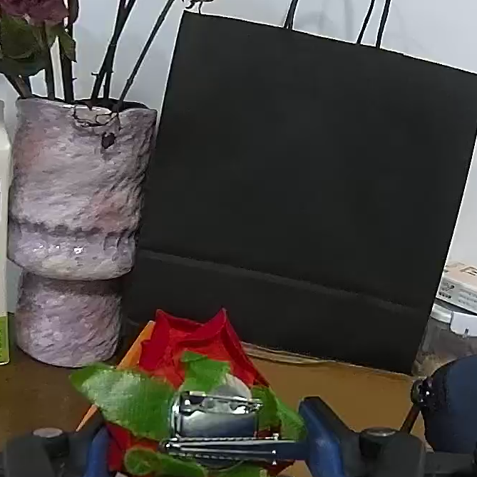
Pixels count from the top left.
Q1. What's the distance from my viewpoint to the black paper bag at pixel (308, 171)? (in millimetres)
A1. It's 404 mm away.

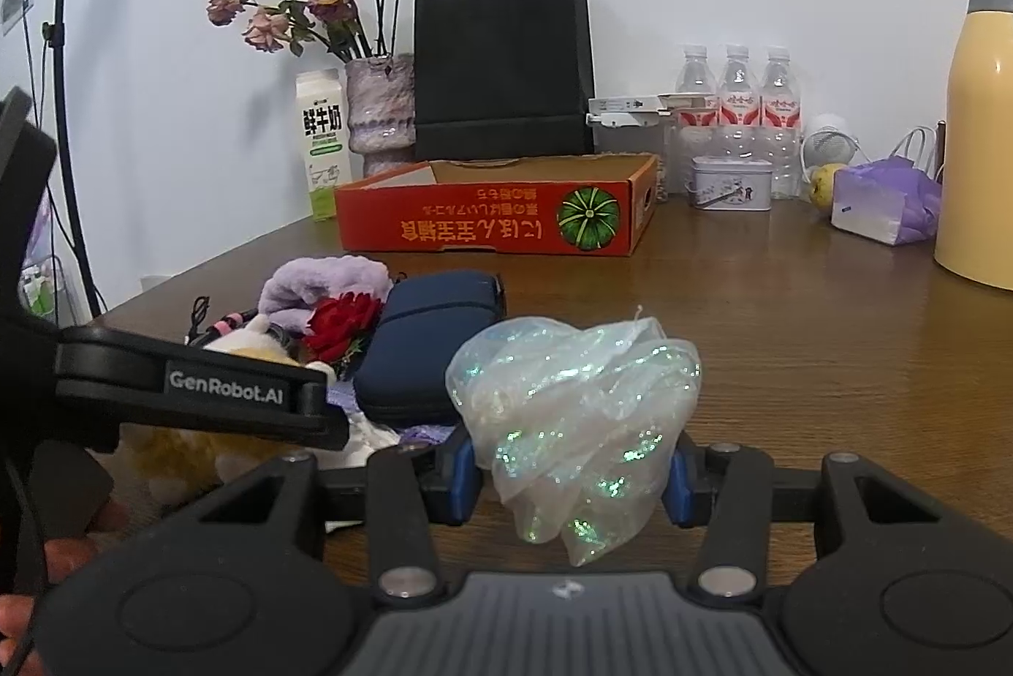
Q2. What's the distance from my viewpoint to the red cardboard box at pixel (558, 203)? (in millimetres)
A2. It's 489 mm away.

